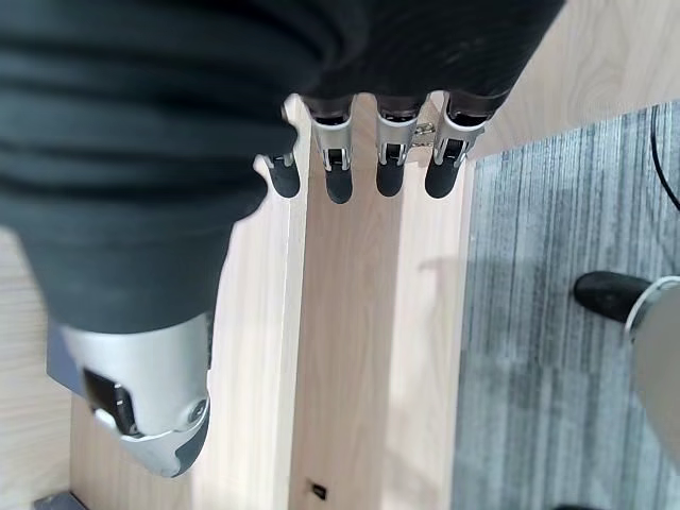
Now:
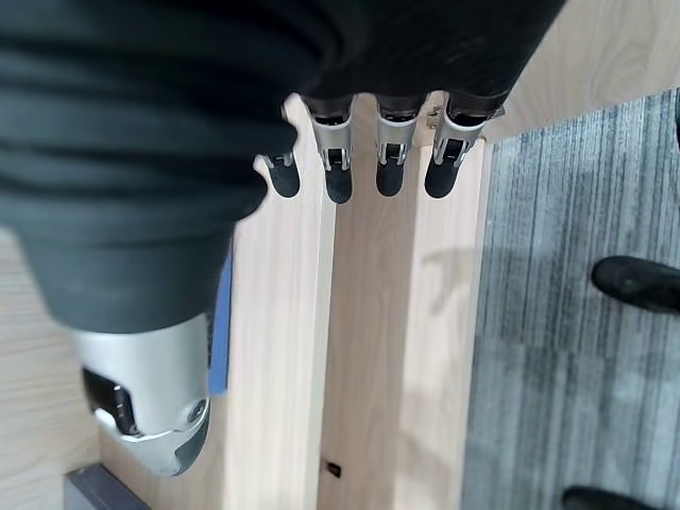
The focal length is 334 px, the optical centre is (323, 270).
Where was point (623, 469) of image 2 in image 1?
[609, 487]
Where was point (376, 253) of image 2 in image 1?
[361, 268]
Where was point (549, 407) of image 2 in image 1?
[536, 424]
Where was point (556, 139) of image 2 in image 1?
[535, 157]
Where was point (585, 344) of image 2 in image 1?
[569, 360]
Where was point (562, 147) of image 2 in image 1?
[542, 164]
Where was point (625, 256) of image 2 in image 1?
[605, 271]
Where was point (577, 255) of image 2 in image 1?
[559, 271]
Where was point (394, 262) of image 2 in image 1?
[379, 278]
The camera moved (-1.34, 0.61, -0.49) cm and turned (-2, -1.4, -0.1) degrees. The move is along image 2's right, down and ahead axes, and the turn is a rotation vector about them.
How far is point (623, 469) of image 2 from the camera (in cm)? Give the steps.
Match in image 1: (609, 487)
Lens distortion: small
With the camera's turn undone = (609, 487) rotated by (2, 1.4, 0.1) degrees = (617, 476)
Parallax in y = 476 − 469 = 7 px, too small to triangulate
Depth ≈ 50.0 cm
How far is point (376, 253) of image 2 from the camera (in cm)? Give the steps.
Match in image 1: (361, 268)
Lens distortion: small
With the camera's turn undone = (361, 268) rotated by (2, 1.4, 0.1) degrees = (369, 256)
Parallax in x = 369 − 376 = -7 px, too small to triangulate
Depth ≈ 64.7 cm
